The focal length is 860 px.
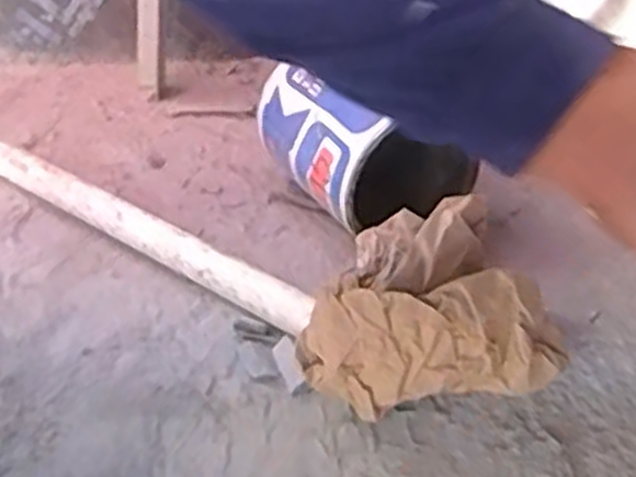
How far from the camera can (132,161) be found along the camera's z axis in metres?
0.678

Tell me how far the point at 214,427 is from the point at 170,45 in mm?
420

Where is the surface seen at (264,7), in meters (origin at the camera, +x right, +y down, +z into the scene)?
(-0.022, -0.093, 0.341)

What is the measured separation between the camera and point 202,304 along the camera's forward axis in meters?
0.548

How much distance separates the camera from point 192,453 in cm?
46.5

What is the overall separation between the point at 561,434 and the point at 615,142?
6.76 inches

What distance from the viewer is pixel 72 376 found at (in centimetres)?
51.3

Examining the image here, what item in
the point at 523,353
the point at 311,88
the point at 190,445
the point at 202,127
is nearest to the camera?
the point at 523,353

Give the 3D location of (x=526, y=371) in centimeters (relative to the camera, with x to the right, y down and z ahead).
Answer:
(10.2, 6.4, 42.3)

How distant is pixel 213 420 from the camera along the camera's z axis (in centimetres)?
47.8

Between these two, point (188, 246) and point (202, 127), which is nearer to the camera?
point (188, 246)

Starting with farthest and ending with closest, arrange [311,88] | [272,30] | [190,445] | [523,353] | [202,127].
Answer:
[202,127] → [311,88] → [190,445] → [523,353] → [272,30]

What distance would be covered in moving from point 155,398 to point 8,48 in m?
0.454

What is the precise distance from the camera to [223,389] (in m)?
0.494

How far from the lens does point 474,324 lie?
0.417 meters

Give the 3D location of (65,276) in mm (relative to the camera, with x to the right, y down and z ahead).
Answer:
(-168, 25, 583)

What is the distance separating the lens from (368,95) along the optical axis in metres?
0.365

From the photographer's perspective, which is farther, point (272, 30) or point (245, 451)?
point (245, 451)

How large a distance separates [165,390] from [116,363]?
40 millimetres

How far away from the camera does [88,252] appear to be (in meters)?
0.599

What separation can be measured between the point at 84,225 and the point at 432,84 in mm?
355

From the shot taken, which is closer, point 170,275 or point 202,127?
point 170,275

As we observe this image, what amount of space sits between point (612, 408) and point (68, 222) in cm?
38.9
